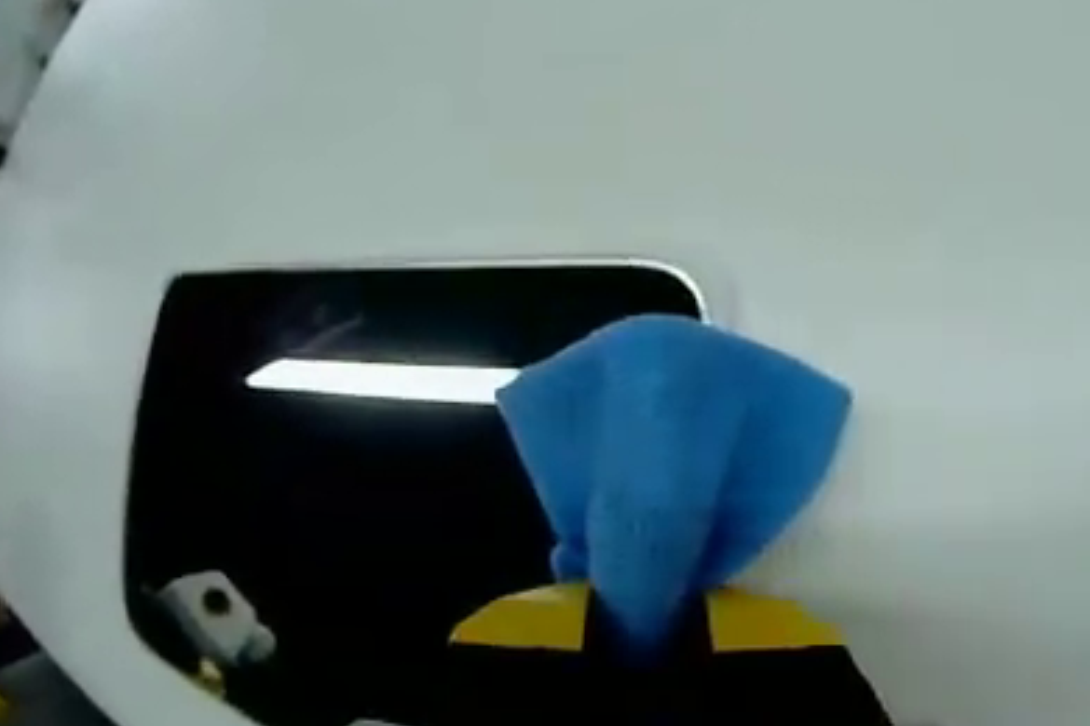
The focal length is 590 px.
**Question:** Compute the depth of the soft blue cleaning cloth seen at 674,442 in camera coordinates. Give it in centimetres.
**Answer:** Roughly 10.1 centimetres.

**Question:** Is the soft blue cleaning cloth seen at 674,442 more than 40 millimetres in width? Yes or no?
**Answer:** yes

